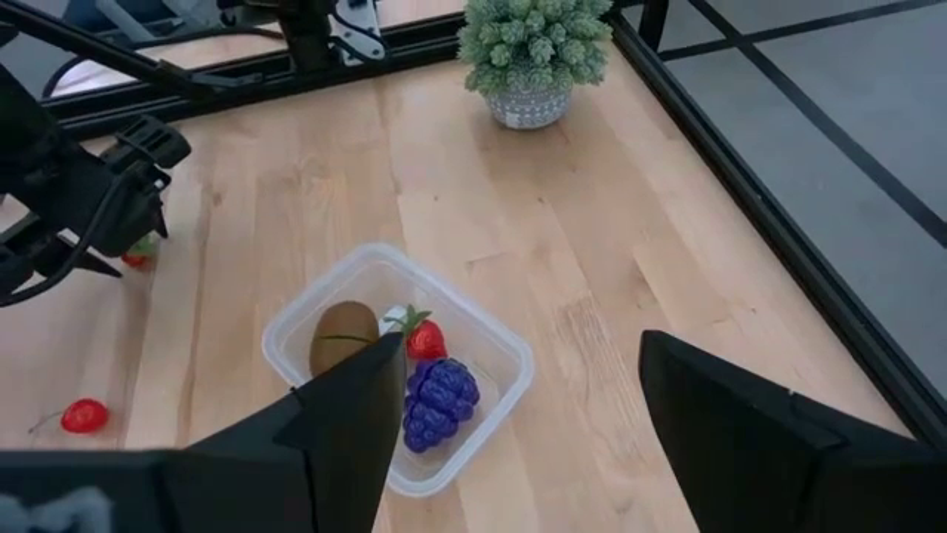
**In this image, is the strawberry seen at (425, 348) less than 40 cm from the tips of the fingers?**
yes

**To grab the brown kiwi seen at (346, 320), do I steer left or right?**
I'd say left.

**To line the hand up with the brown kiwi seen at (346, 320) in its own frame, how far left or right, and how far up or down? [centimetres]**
It's 10.3 cm to the left and 9.9 cm down in the gripper's frame.

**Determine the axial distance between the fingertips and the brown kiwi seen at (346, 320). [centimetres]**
The brown kiwi seen at (346, 320): 21.4 cm.

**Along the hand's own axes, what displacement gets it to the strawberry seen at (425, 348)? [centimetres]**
The hand-frame displacement from the fingertips to the strawberry seen at (425, 348) is 4.7 cm to the left, 12.1 cm down and 21.1 cm forward.

